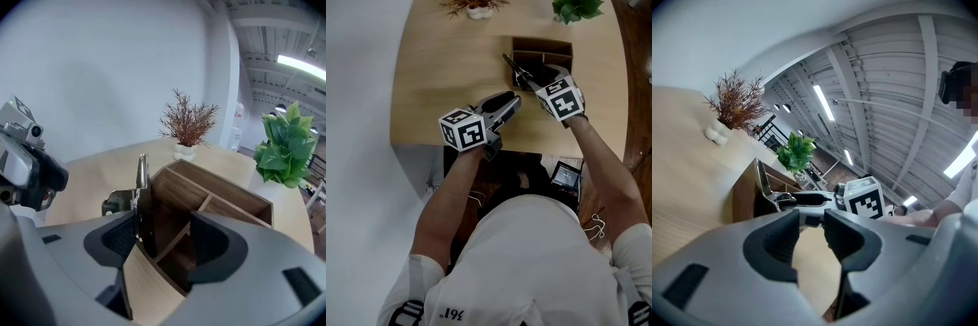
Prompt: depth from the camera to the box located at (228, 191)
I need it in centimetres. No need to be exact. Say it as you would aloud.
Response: fifteen centimetres

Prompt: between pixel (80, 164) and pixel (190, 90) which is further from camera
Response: pixel (190, 90)

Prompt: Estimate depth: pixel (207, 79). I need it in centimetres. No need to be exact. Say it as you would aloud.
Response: eighty-seven centimetres

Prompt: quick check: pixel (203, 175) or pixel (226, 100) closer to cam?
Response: pixel (203, 175)

